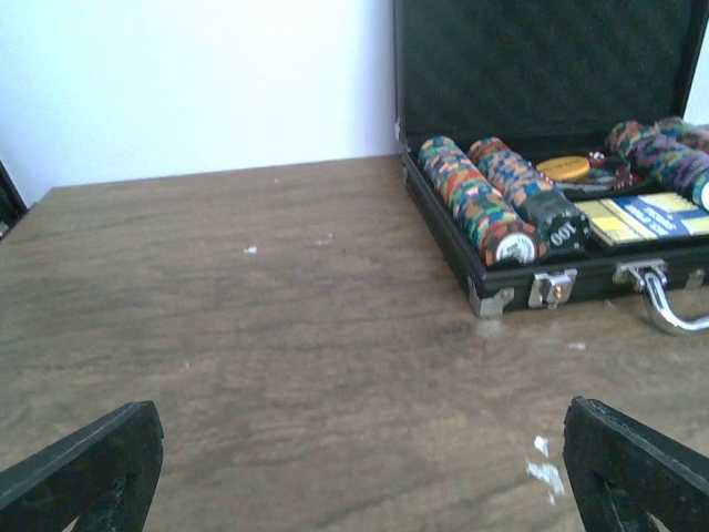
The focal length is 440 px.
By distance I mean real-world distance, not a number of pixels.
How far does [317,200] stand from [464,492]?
0.934 feet

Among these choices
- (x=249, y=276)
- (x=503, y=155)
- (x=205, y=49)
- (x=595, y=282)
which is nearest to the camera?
(x=595, y=282)

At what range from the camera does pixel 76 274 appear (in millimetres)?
324

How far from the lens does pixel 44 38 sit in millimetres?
379

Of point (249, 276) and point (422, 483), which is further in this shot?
point (249, 276)

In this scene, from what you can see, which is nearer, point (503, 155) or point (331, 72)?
point (503, 155)

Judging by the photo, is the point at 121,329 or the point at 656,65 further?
the point at 656,65

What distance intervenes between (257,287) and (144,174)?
0.827 feet

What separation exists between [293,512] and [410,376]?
0.090 metres

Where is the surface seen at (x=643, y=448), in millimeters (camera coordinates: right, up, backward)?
(46, -29, -69)

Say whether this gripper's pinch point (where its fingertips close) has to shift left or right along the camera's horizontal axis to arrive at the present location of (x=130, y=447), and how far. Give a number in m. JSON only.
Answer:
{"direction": "left", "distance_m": 0.045}

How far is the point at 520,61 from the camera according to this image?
1.307 feet

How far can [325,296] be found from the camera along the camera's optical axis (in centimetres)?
29.2

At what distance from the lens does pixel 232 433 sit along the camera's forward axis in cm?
21.1

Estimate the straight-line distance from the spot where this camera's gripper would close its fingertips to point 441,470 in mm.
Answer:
117

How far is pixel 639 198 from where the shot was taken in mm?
333

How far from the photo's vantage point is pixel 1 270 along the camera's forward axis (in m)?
0.332

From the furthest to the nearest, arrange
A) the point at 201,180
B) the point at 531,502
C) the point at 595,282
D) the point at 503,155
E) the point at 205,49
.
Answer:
the point at 201,180 > the point at 205,49 > the point at 503,155 > the point at 595,282 > the point at 531,502

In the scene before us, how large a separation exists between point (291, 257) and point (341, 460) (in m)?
0.170

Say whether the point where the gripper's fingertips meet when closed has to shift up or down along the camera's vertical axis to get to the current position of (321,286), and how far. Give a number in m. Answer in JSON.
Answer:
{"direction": "up", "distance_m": 0.023}

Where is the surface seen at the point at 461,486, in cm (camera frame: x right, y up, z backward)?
(4.4, -9.3, -18.6)

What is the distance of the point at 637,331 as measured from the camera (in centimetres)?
25.4

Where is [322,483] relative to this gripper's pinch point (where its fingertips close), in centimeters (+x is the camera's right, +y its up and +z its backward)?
(-1.6, -5.9, -9.4)

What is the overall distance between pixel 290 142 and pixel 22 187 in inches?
11.25

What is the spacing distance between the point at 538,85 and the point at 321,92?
21.1cm

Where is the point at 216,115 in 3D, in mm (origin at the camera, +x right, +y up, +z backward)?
(-144, 156, -437)

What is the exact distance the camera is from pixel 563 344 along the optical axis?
0.249m
